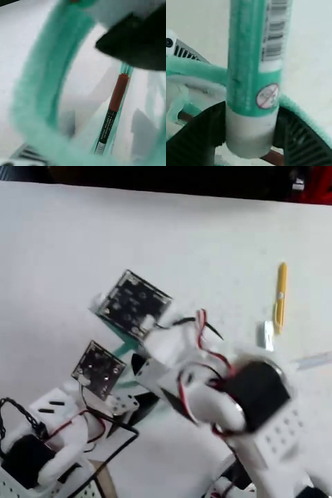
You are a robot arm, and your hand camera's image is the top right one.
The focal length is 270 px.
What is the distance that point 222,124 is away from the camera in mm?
122

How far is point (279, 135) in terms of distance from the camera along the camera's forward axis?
4.75 inches

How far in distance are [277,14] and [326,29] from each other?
227 mm

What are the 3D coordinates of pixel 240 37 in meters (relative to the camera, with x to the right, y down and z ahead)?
(-0.003, -0.016, 0.097)

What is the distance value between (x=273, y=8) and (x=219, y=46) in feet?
0.660

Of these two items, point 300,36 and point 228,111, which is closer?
point 228,111

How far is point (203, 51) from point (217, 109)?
17.3 cm

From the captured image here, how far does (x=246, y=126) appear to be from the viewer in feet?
0.372

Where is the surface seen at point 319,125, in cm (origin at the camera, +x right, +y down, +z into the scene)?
(7.9, 4.7, 30.6)

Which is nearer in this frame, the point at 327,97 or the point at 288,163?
the point at 288,163

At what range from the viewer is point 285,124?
0.383ft

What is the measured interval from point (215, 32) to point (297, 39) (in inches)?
3.51

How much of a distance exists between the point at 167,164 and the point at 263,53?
0.162ft

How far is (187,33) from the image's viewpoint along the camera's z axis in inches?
11.17

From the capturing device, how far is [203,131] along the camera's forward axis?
10.9 cm

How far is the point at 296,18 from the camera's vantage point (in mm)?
298

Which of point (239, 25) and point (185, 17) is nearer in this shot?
point (239, 25)

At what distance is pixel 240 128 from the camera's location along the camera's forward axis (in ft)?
0.376

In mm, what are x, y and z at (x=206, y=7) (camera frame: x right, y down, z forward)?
(-44, -79, 287)

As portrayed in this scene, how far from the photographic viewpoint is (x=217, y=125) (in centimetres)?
11.7

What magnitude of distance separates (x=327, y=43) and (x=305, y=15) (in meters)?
0.041
